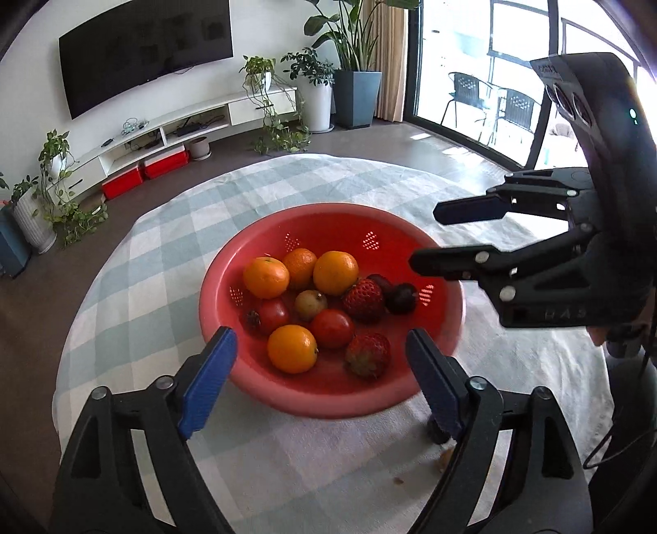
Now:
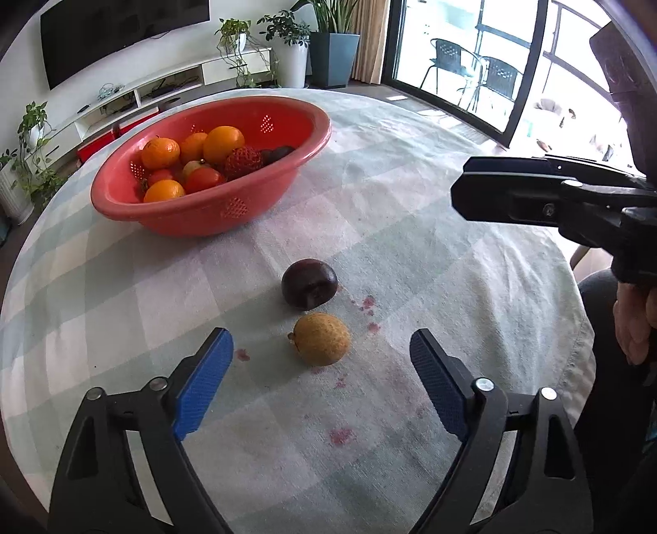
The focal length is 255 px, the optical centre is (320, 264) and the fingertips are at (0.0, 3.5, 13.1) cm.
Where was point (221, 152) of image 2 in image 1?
[339, 285]
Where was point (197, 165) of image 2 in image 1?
[315, 302]
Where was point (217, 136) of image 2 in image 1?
[333, 267]
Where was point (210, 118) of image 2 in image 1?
[306, 227]
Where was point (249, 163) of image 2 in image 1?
[374, 303]
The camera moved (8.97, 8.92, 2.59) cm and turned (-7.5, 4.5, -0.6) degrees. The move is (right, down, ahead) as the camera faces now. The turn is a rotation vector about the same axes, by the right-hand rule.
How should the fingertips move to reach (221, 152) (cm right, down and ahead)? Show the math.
In image 1: (339, 285)
Lens distortion: too large to triangulate
Depth by eye ≈ 20.6 cm
Right of the camera ≈ -9.1 cm
Down from the camera ≈ -10.3 cm
Offset = (right, down, depth) - fingertips = (-9.1, -10.3, 20.6) - (0.0, 3.5, 13.1) = (-9.1, -13.8, 7.5) cm
Between the fingers? no
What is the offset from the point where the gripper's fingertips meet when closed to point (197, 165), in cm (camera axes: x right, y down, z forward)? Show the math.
In image 1: (315, 302)
Lens distortion: too large to triangulate
Depth by eye ≈ 20.0 cm
Right of the camera ≈ -11.3 cm
Down from the camera ≈ -9.0 cm
Offset = (right, down, depth) - fingertips = (-11.3, -9.0, 20.0) - (0.0, 3.5, 13.1) = (-11.3, -12.5, 6.9) cm
Between the fingers? no
